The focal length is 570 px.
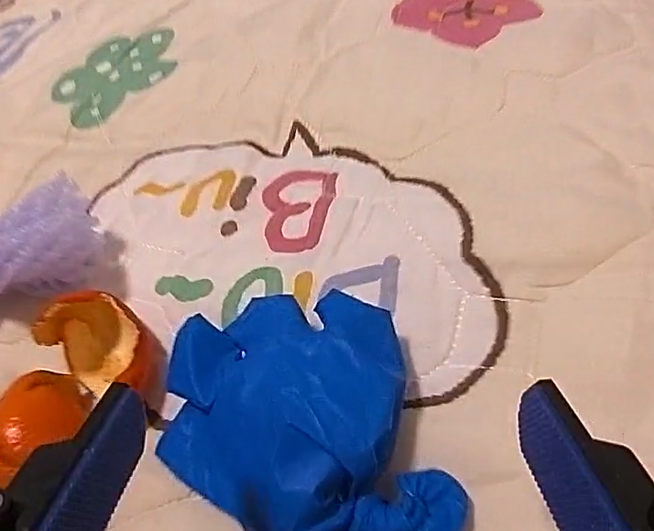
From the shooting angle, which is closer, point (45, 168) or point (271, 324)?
point (271, 324)

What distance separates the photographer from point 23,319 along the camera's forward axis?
0.228m

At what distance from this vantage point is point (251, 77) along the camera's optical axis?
0.985 feet

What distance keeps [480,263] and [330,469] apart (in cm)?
9.4

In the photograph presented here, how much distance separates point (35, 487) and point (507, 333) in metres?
0.147

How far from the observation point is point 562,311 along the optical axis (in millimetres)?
177

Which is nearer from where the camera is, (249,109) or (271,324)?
(271,324)

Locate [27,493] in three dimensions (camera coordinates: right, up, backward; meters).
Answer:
(-0.049, -0.038, -0.077)

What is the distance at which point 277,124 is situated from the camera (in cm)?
27.2

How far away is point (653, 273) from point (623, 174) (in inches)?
1.97

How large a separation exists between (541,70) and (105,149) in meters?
0.234

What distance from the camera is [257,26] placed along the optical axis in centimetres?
33.2

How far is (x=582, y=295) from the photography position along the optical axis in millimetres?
179

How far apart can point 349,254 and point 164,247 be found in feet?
0.268

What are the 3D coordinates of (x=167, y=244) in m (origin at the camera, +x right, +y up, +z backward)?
(-0.069, 0.008, -0.235)

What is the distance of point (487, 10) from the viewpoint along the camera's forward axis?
292 mm

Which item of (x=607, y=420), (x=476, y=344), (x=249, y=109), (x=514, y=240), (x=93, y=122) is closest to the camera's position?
(x=607, y=420)

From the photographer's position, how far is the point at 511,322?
0.180 meters

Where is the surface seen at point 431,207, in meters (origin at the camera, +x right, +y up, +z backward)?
(0.041, 0.023, -0.217)

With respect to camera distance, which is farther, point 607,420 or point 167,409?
point 167,409

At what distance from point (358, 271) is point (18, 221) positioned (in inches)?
5.53

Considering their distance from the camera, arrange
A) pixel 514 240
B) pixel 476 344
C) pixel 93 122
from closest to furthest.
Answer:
pixel 476 344 < pixel 514 240 < pixel 93 122

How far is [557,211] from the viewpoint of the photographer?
0.663 ft
